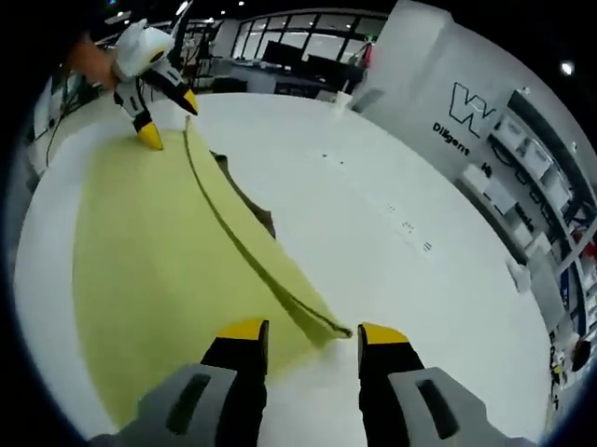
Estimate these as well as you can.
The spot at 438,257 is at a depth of 251 millimetres.
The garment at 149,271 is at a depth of 109 millimetres.
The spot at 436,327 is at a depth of 167 millimetres.
